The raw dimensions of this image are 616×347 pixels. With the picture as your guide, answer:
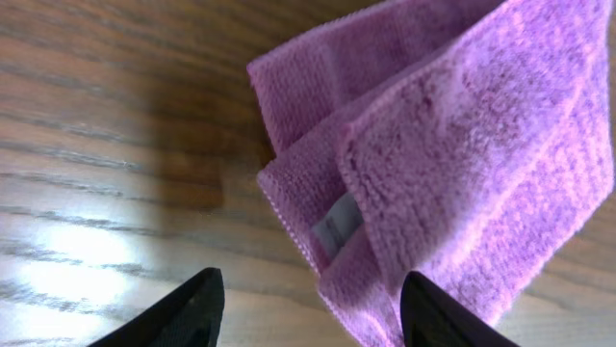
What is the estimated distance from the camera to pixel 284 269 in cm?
13.3

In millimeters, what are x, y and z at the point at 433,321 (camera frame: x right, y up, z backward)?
(28, -34, -72)

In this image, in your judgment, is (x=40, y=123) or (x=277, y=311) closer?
(x=40, y=123)

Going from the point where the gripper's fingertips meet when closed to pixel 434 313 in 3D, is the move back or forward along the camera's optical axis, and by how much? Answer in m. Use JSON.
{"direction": "back", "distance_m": 0.024}

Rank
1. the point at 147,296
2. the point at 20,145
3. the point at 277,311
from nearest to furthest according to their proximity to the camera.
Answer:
the point at 20,145 → the point at 147,296 → the point at 277,311

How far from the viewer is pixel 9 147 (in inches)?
3.60

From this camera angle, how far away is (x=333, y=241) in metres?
0.110

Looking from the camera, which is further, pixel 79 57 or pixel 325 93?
pixel 325 93

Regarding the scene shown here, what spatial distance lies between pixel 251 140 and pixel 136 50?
0.046m

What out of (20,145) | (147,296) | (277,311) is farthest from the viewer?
(277,311)

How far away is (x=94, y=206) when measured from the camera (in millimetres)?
102

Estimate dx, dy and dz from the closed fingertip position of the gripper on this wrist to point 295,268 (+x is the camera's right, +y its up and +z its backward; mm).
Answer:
(-6, -7, -39)

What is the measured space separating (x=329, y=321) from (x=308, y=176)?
0.263ft

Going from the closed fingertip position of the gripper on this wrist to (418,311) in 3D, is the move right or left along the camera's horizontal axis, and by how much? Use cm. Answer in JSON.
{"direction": "right", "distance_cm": 2.9}

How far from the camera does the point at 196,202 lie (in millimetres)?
114

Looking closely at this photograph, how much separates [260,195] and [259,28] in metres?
0.060

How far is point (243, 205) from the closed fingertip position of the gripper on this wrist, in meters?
0.042

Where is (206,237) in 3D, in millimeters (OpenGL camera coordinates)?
(-39, -24, -118)

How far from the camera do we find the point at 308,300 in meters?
0.140

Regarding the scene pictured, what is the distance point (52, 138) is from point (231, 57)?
0.061 m

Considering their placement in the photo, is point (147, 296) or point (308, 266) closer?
point (147, 296)

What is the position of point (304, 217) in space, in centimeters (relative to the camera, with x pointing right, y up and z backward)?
(-0.2, -1.5, -10.7)

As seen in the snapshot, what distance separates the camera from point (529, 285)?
7.85 inches

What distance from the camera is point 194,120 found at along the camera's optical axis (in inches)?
4.24

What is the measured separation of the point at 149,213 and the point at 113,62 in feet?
0.165

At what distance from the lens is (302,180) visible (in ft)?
0.349

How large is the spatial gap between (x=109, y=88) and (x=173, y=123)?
21mm
